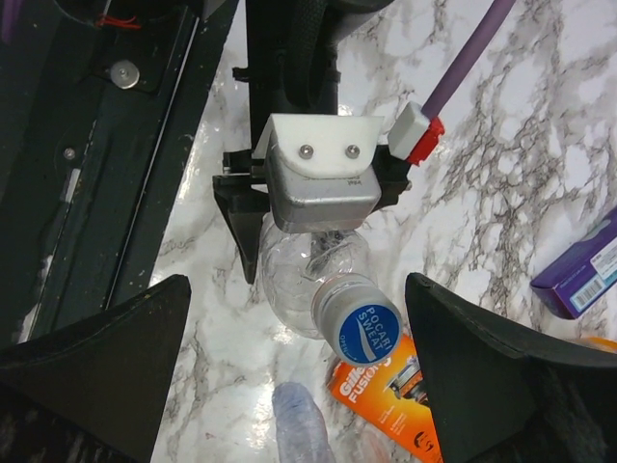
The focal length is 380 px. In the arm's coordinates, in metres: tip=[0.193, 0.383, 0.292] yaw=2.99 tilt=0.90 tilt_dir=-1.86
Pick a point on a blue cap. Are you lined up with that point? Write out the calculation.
Blue cap: pixel (362, 323)
Going straight down, the gripper lands at: (286, 275)
Error right in the image ≈ 0.024 m
Error up in the image ≈ -0.014 m
Image right, in the arm's axes = (cos(yaw), sin(yaw)) = (cos(2.99), sin(2.99)) = (-0.989, 0.151)
Image up, in the arm's axes = (-sin(yaw), cos(yaw)) = (-0.151, -0.989)
Move = error right * image right + error up * image up = 0.024 * (-0.989, 0.151) + (-0.014) * (-0.151, -0.989) = (-0.022, 0.017) m
Target = tip + move = (0.193, 0.383) + (-0.022, 0.017) = (0.171, 0.400) m
Length of the move = sqrt((-0.022)^2 + 0.017^2) = 0.028 m
Lined up (within 0.02 m)? 0.028 >= 0.02, so no
